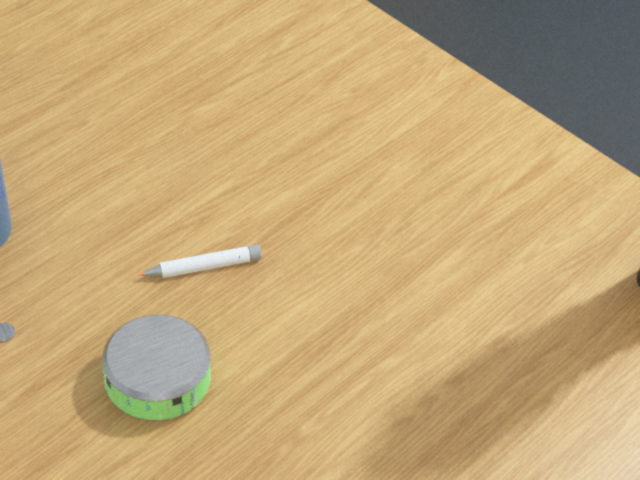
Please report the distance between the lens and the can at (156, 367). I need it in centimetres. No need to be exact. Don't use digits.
one hundred two centimetres
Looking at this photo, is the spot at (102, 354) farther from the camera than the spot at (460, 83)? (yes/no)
no
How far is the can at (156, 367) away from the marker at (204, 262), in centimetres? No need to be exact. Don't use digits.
fourteen centimetres
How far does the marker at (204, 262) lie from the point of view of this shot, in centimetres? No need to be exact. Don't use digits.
one hundred thirteen centimetres
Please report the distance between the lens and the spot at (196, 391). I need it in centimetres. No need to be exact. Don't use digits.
one hundred two centimetres
